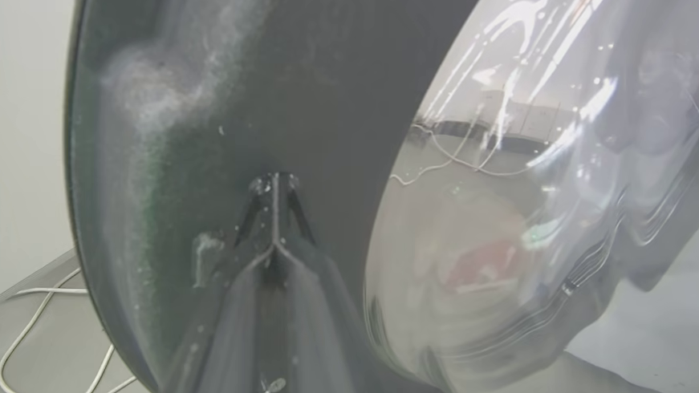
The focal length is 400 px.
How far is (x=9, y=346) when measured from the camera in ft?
2.179

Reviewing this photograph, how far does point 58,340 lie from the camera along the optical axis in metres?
0.675

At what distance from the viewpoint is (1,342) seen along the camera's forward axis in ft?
2.207

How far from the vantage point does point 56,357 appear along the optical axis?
64.7cm

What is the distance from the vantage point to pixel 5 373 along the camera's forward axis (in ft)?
2.040

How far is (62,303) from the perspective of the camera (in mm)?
741

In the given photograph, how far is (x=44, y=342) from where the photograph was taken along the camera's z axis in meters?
0.672
